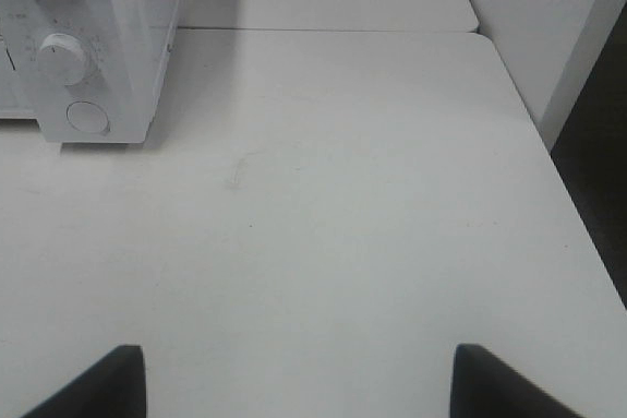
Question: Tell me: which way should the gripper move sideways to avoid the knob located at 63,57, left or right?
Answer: right

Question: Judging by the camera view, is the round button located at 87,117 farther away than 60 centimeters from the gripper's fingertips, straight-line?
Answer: no

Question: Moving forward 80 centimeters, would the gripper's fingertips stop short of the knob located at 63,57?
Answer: no

